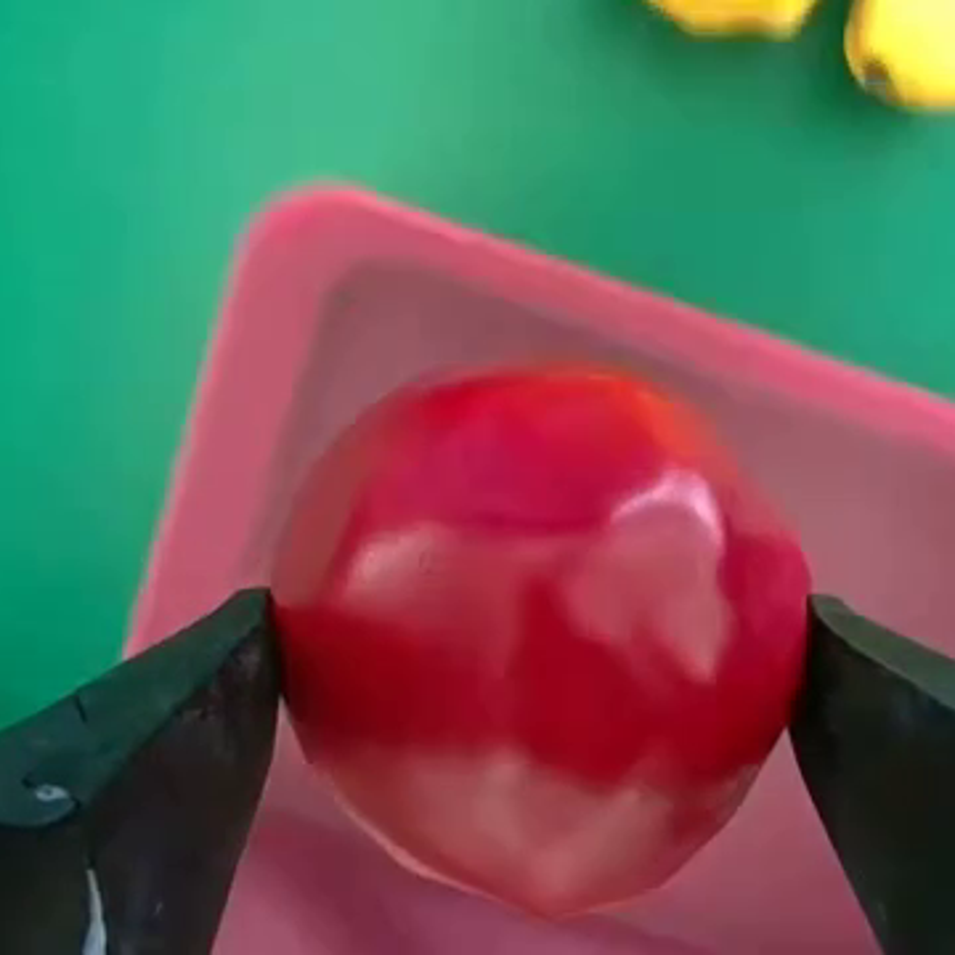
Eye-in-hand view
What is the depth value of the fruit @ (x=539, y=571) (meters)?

0.086m.

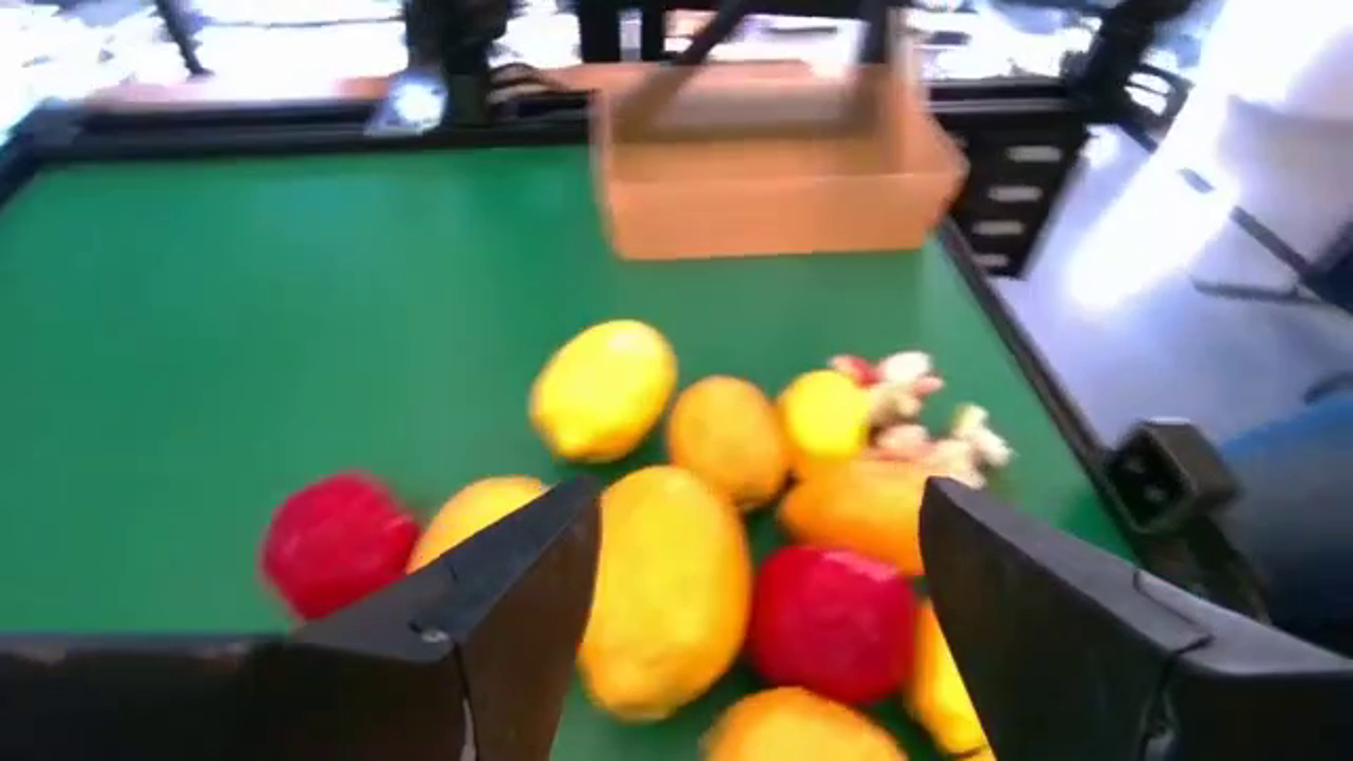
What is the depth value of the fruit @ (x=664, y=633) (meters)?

0.245m.

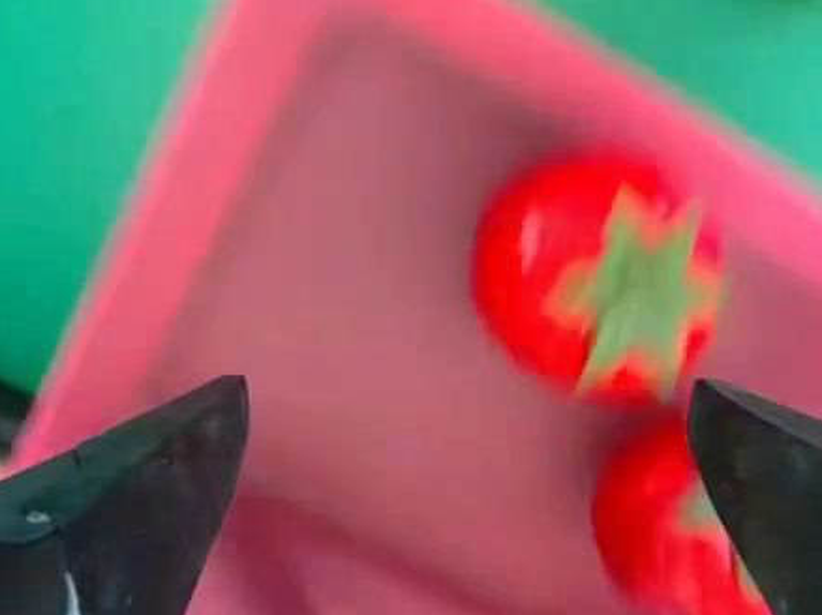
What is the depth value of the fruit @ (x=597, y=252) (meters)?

0.165m.

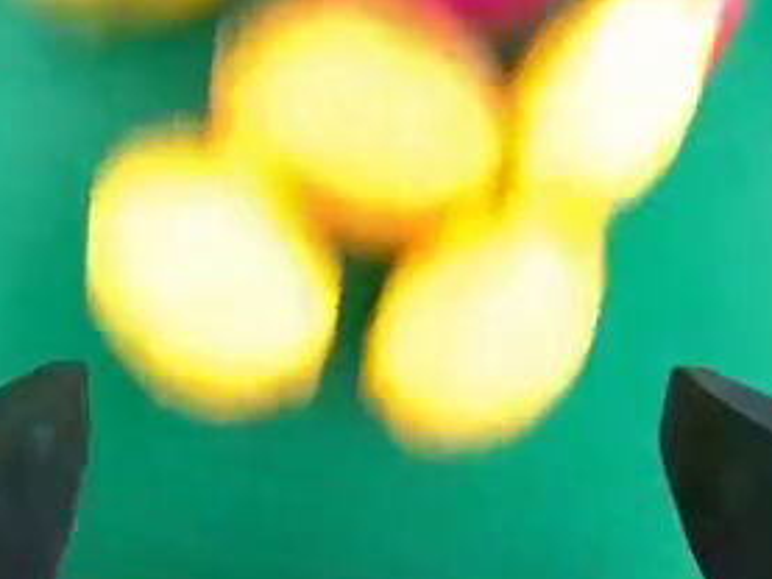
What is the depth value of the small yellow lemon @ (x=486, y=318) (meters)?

0.224m.

